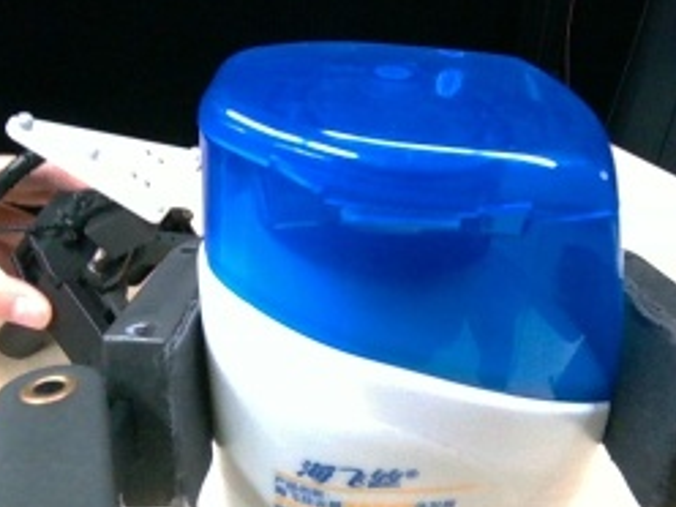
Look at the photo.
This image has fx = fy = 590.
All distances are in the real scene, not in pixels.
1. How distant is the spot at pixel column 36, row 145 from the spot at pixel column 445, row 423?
About 8.7 in, straight-line.
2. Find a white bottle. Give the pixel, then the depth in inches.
column 404, row 355, 2.7 in
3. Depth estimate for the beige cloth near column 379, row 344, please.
I can't answer that: there isn't a beige cloth in the photo.
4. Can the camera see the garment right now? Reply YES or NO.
NO
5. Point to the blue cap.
column 412, row 197
